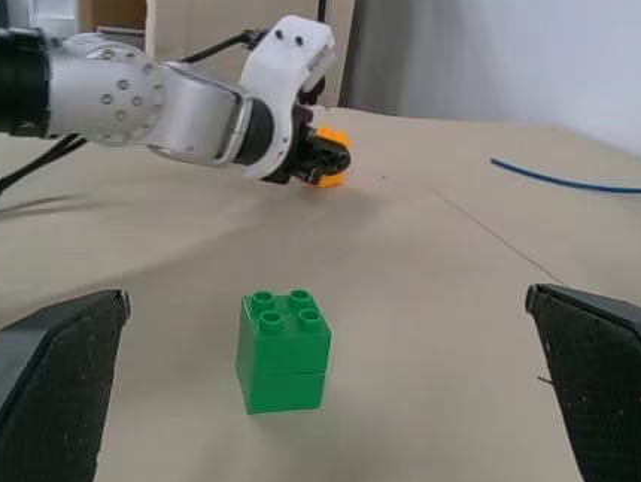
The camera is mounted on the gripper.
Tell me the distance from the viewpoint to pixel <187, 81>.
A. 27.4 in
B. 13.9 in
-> B
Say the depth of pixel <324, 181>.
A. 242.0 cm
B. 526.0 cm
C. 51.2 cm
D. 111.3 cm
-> C
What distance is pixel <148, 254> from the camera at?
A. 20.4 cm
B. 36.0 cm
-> B
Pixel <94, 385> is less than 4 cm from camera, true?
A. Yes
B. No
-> B
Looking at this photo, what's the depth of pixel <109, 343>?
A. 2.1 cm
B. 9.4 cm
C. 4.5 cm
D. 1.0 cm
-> B
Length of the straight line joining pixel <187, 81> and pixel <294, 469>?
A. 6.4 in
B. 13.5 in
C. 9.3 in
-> C
